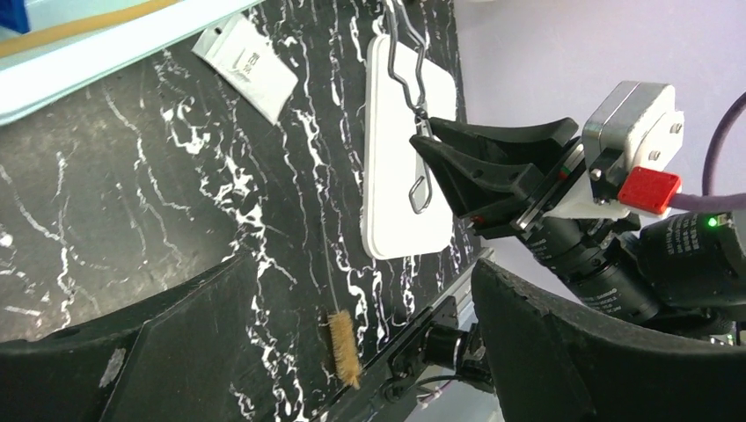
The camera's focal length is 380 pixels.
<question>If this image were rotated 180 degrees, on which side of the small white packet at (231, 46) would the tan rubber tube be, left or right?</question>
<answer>right</answer>
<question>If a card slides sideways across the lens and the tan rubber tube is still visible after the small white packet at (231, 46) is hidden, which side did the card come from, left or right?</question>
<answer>right</answer>
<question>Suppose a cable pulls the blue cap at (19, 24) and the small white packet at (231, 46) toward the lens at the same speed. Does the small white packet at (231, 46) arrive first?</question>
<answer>no</answer>
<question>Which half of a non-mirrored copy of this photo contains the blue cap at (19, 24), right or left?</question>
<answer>left</answer>
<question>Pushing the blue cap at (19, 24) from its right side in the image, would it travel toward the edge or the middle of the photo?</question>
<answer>the edge</answer>
